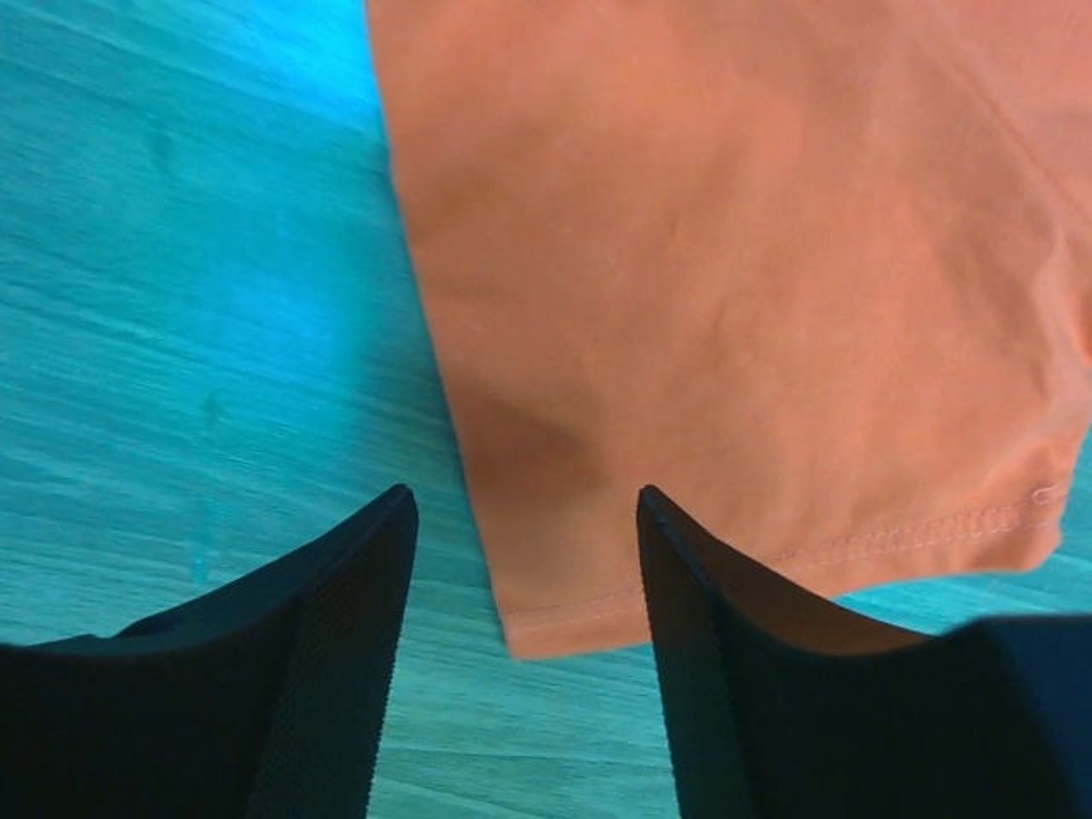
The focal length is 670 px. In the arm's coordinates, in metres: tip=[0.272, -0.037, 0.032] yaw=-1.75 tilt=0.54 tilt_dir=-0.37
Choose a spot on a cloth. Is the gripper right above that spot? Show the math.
Cloth: at (753, 255)
Spot straight below the gripper: (516, 465)
Gap right in the image: about 0.056 m
Gap up in the image: about 0.051 m
Image right, in the arm's axes = (cos(yaw), sin(yaw)) = (cos(-1.75), sin(-1.75)) = (-0.178, -0.984)
Image up, in the arm's axes = (-sin(yaw), cos(yaw)) = (0.984, -0.178)
Move = gap right * image right + gap up * image up = 0.056 * (-0.178, -0.984) + 0.051 * (0.984, -0.178) = (0.040, -0.064) m
Target = tip + move = (0.272, -0.037) + (0.040, -0.064) = (0.312, -0.101) m
Length of the move = sqrt(0.040^2 + (-0.064)^2) = 0.075 m
Lined up (within 0.02 m)? 0.075 >= 0.02, so no
